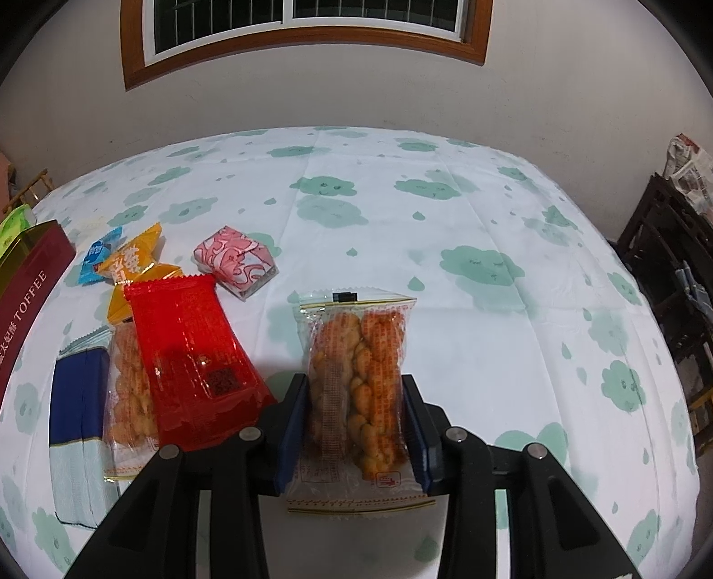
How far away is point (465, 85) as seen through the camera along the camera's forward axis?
831mm

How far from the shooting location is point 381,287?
6.84 inches

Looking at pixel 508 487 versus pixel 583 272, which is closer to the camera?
pixel 508 487

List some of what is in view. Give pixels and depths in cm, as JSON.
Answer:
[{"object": "twisted-cracker bag", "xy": [357, 384], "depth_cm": 10.1}]

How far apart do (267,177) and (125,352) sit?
0.23 meters

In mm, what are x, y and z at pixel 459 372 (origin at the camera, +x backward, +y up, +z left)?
(-137, -44, -55)

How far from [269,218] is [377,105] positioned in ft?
3.23

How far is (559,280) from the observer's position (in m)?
0.20

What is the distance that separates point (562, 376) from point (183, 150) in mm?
590

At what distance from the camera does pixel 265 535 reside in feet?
0.25

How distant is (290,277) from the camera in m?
0.18

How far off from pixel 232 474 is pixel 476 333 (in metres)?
0.15

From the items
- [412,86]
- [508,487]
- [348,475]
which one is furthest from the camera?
[412,86]

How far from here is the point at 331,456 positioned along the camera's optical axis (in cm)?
8.9

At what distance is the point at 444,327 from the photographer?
0.512 feet

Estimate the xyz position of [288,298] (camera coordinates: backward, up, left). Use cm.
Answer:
(-16.4, -0.5, 4.1)

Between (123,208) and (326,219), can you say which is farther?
(123,208)

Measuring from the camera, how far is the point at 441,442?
0.236 feet
